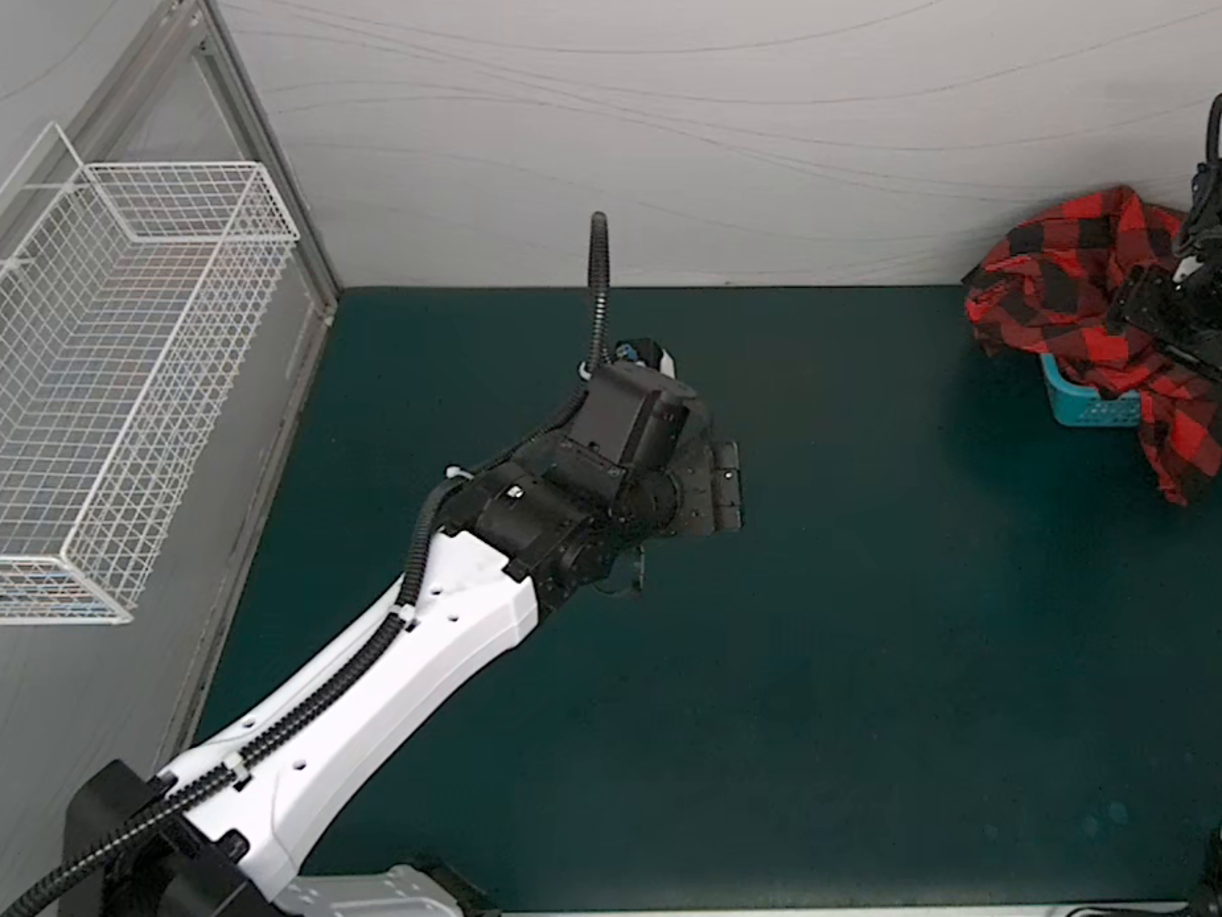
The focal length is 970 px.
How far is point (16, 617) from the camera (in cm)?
60.6
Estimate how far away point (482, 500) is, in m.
0.55
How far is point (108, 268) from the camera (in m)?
0.81
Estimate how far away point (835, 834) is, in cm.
82.5
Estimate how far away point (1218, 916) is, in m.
0.67
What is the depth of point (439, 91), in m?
1.07
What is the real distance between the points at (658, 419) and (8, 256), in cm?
50.5
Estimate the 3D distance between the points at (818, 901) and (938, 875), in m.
0.11
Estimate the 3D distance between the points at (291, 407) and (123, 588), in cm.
61.5
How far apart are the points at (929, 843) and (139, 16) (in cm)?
103.3
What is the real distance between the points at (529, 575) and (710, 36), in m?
0.66
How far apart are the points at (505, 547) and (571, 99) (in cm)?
67.8
